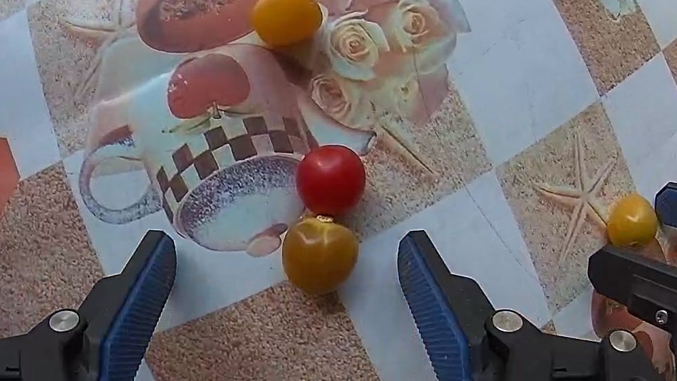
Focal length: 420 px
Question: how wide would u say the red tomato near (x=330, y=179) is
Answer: 1.9 centimeters

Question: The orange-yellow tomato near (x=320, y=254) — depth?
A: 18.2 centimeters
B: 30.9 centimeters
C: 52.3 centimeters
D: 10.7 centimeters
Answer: D

